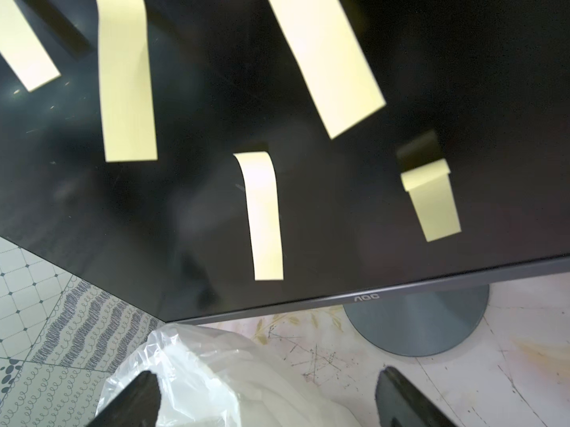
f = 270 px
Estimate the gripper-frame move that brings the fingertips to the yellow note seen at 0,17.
left: 4.3 inches, up: 4.5 inches and forward: 2.8 inches

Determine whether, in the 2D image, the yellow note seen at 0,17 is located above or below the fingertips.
above

